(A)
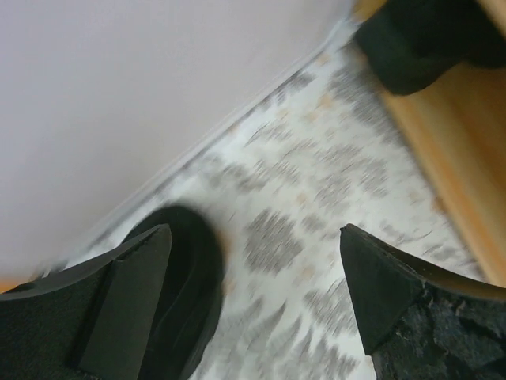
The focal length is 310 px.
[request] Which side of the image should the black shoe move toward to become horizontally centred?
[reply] Left
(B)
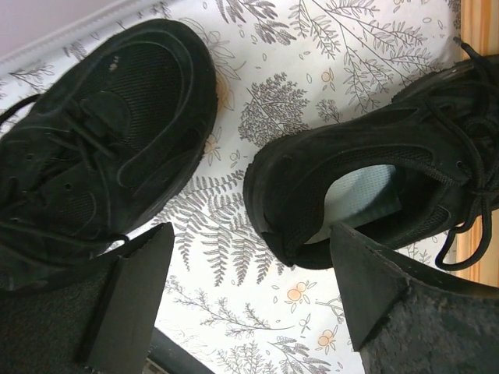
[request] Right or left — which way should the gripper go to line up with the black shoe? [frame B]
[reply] Left
